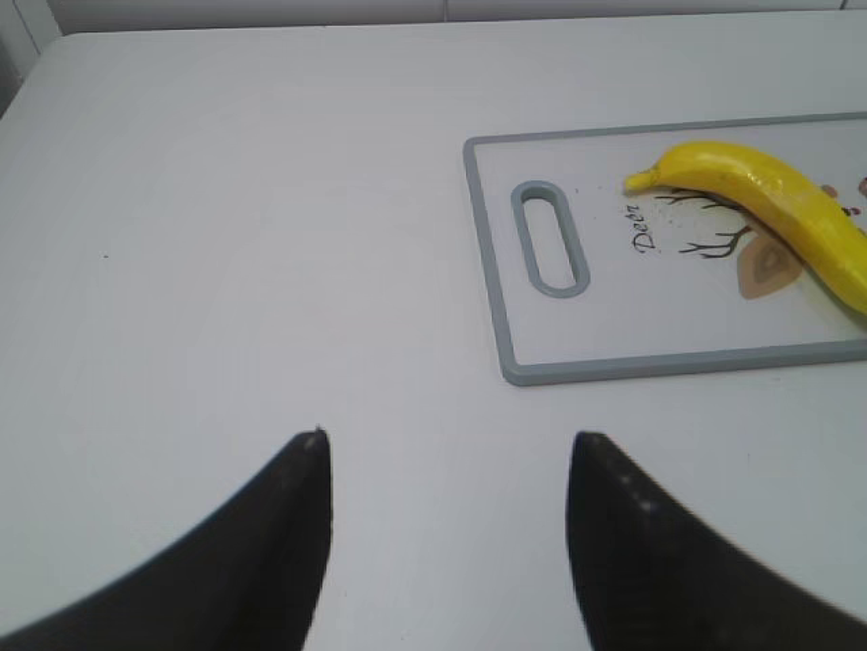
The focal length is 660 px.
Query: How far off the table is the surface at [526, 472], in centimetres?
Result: The surface at [526, 472] is 0.0cm above the table.
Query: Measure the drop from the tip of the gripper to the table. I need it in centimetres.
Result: The fingertips are 22.1cm off the table.
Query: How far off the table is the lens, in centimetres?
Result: The lens's height over the table is 33.5cm.
